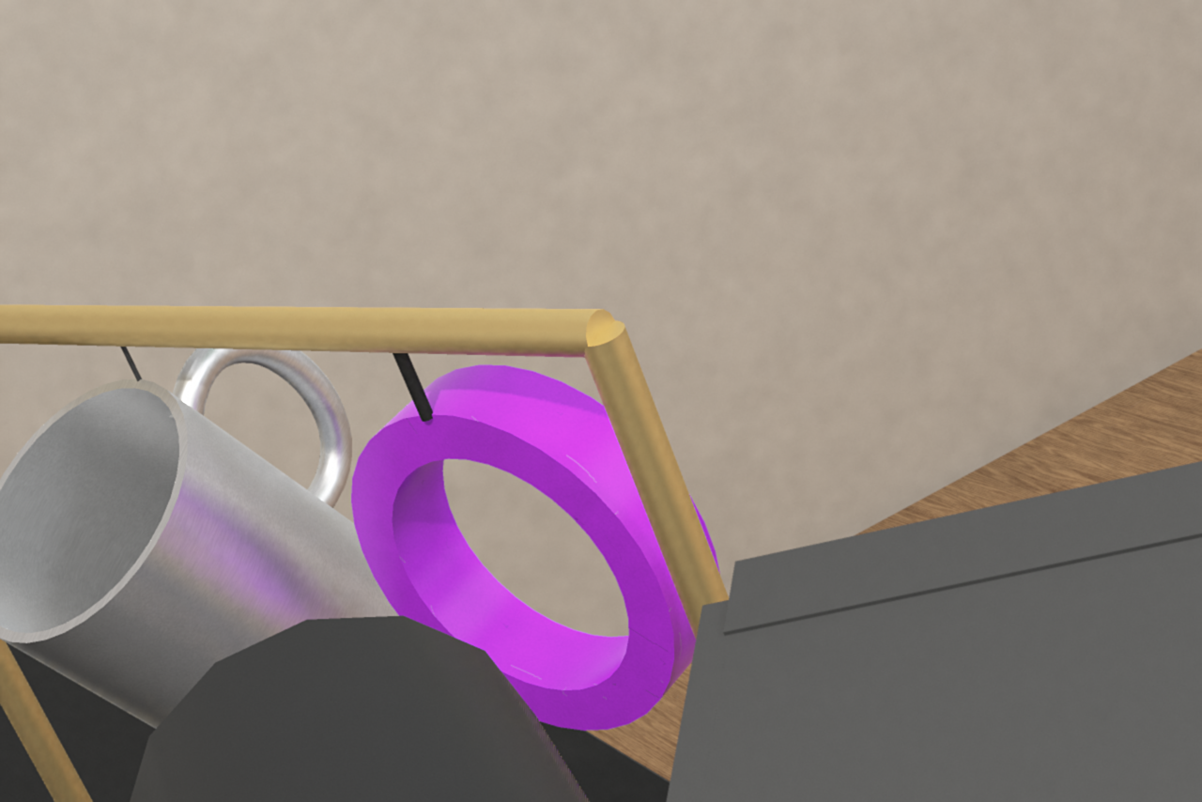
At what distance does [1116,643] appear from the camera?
0.840 ft

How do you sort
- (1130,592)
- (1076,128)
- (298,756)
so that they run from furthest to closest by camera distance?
(1076,128)
(298,756)
(1130,592)

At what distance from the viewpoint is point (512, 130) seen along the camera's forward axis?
8.876ft

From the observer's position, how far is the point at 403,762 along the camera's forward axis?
1.266 ft

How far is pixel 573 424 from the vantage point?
0.626 meters

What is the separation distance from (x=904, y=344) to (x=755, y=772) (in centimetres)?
274.5

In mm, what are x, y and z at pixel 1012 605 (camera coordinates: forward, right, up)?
(268, 45, -22)

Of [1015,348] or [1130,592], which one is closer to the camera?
[1130,592]

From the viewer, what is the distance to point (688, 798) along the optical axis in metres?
0.258

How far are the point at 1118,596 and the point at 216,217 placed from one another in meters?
2.406

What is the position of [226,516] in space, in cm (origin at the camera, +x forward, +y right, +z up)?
(67.8, -10.3, -3.2)

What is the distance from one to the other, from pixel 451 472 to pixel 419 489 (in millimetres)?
2137

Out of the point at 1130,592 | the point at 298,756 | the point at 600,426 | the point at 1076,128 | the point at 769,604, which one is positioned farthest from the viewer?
the point at 1076,128

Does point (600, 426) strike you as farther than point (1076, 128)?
No

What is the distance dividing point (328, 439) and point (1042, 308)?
2.368 meters

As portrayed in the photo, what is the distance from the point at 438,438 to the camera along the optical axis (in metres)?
0.639

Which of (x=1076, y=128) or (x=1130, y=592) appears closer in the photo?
(x=1130, y=592)

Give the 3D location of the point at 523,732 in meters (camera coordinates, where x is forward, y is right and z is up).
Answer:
(0.413, -0.013, -0.056)

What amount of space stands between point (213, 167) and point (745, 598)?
236.3 cm

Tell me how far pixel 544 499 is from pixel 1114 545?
259.8 centimetres

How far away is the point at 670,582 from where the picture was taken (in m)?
0.626

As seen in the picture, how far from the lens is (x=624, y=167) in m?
2.769

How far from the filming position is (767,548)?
9.837 ft
